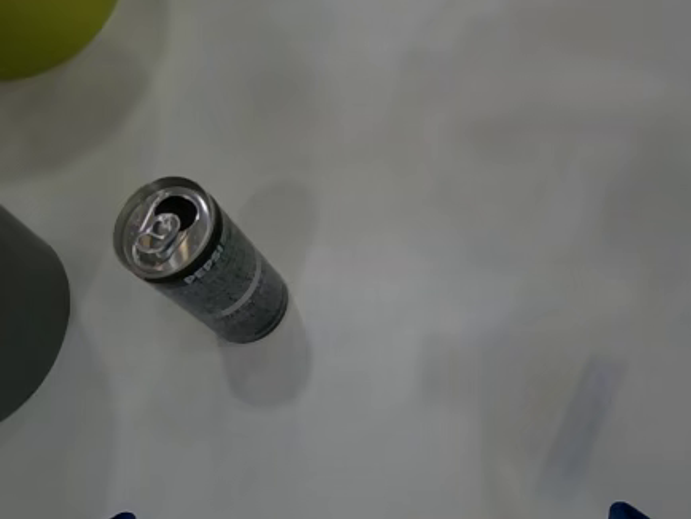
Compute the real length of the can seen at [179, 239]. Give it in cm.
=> around 11.0 cm
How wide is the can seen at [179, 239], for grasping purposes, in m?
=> The can seen at [179, 239]: about 0.049 m.
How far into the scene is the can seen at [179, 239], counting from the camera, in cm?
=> About 29.0 cm.
